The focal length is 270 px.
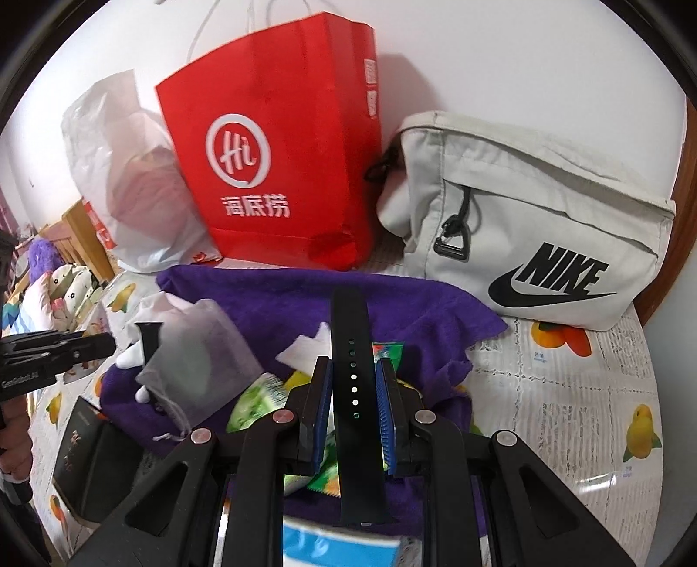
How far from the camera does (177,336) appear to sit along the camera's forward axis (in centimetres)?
19.3

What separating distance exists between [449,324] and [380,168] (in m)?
0.185

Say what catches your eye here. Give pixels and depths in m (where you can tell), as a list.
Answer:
- long black watch strap (350, 331): 0.139 m
- beige Nike bag (544, 217): 0.173 m
- dark booklet (78, 462)

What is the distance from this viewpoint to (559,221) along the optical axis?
16.9cm

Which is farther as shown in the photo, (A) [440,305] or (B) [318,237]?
(B) [318,237]

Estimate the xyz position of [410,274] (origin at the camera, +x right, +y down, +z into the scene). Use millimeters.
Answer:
(59, -23, 277)

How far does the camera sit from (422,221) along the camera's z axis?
0.244 metres

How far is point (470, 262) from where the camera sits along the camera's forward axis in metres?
0.220

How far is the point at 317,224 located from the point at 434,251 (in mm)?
118

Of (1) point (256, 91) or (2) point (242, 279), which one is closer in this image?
(1) point (256, 91)

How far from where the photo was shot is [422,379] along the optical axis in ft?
0.612

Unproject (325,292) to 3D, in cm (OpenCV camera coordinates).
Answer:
(-2.9, -0.4, 26.9)

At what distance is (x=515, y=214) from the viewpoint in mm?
182

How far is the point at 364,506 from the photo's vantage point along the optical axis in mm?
97

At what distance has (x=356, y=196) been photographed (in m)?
0.249

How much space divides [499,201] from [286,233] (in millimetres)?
217

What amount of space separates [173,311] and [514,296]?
326 millimetres

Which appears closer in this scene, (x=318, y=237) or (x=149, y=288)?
(x=318, y=237)
